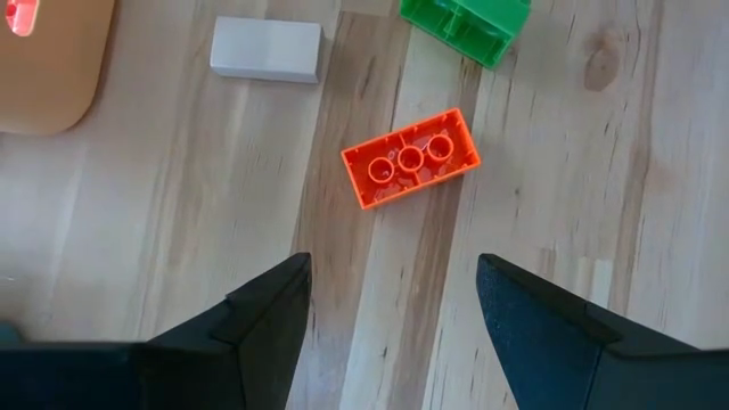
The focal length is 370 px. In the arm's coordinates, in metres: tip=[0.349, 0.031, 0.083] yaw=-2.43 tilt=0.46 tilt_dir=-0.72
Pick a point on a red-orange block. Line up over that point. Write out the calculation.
Red-orange block: pixel (410, 161)
Going straight down, the gripper lands at: (398, 261)
Offset right in the picture ≈ 0.007 m
Offset up in the picture ≈ 0.052 m
Picture right, in the arm's axes = (cos(yaw), sin(yaw)) = (cos(-2.43), sin(-2.43)) = (-0.757, -0.653)
Picture up, in the arm's axes = (-sin(yaw), cos(yaw)) = (0.653, -0.757)
Move = offset right · picture right + offset up · picture up = 0.007 · (-0.757, -0.653) + 0.052 · (0.653, -0.757) = (0.029, -0.044) m
Goal = tip + move = (0.349, 0.031) + (0.029, -0.044) = (0.378, -0.013) m
Distance to move = √(0.029² + (-0.044)²) = 0.053 m
Lined up before moving (within 0.02 m)? 0.053 ≥ 0.02, so no
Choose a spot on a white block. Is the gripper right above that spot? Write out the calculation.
White block: pixel (264, 49)
Going straight down, the gripper lands at: (398, 261)
Offset right in the picture ≈ -0.073 m
Offset up in the picture ≈ 0.116 m
Picture right, in the arm's axes = (cos(yaw), sin(yaw)) = (cos(-2.43), sin(-2.43)) = (-0.757, -0.653)
Picture up, in the arm's axes = (-sin(yaw), cos(yaw)) = (0.653, -0.757)
Move = offset right · picture right + offset up · picture up = -0.073 · (-0.757, -0.653) + 0.116 · (0.653, -0.757) = (0.131, -0.040) m
Goal = tip + move = (0.349, 0.031) + (0.131, -0.040) = (0.480, -0.009) m
Distance to move = √(0.131² + (-0.040)²) = 0.137 m
Lined up (within 0.02 m)? 0.137 ≥ 0.02, so no
